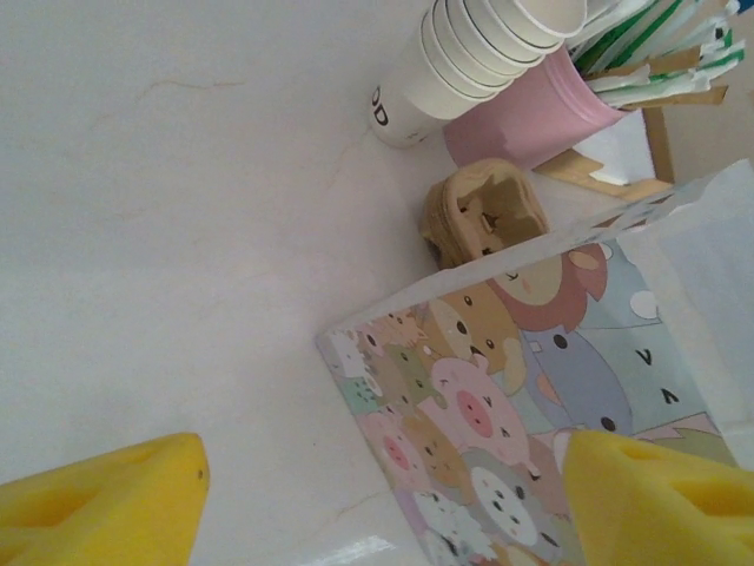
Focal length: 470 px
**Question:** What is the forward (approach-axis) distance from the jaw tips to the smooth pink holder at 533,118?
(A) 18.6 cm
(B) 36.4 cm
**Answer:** B

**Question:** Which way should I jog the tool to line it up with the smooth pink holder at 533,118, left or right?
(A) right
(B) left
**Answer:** A

